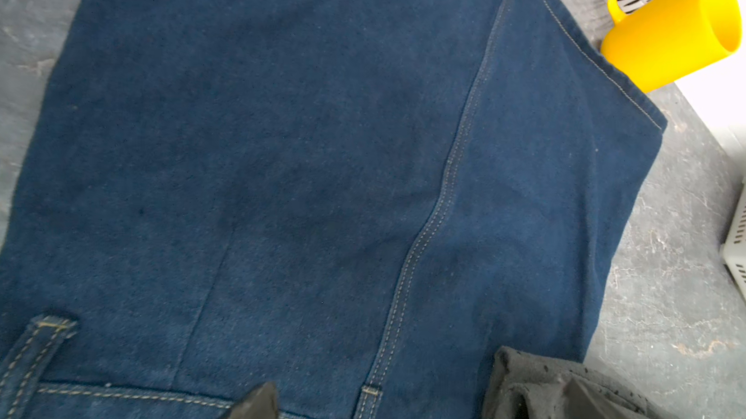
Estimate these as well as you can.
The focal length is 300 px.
The side of the image the denim seen at x=341, y=153 must move toward to reach the yellow cup seen at x=684, y=31 is the right.
Along the image's vertical axis, the denim seen at x=341, y=153 is displaced from the yellow cup seen at x=684, y=31 in this direction: down.
